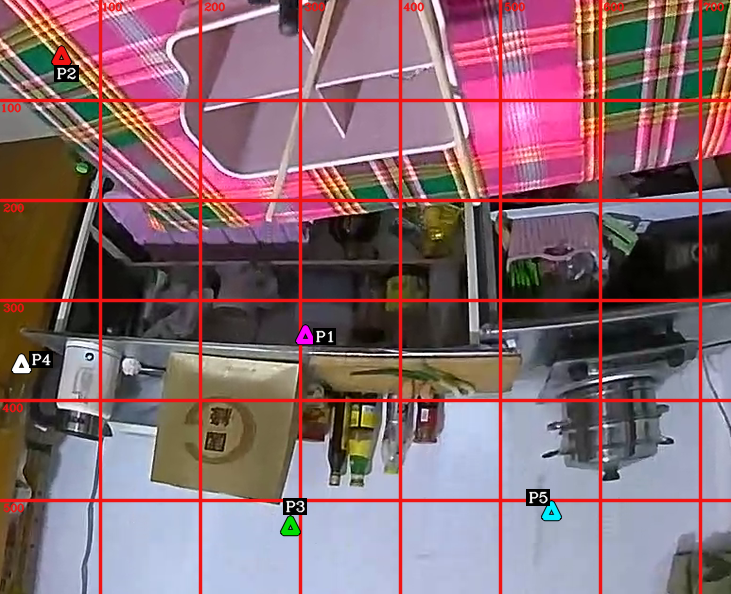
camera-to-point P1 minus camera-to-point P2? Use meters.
about 1.2 m

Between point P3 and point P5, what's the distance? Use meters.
about 0.7 m

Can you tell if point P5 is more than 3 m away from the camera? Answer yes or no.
no

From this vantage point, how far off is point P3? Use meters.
about 1.5 m

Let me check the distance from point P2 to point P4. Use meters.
about 1.2 m

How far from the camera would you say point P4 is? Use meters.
about 1.4 m

